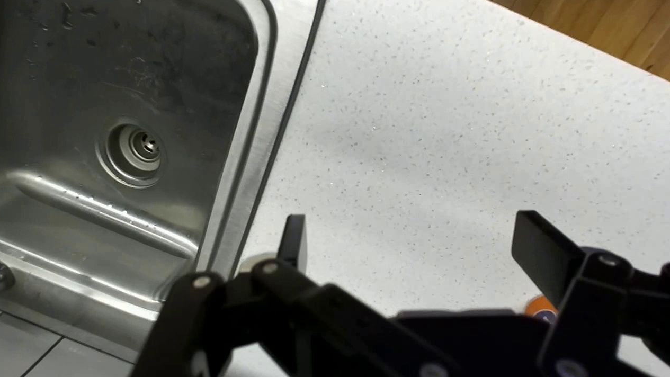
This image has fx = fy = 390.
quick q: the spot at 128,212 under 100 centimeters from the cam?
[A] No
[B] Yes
[B]
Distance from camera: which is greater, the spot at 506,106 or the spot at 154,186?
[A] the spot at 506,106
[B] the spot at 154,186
[B]
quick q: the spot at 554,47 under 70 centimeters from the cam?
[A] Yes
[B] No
[A]
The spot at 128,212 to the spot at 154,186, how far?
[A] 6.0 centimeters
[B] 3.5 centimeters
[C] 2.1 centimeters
[A]
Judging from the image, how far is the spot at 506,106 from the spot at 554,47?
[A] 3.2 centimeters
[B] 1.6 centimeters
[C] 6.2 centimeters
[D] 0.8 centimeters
[C]
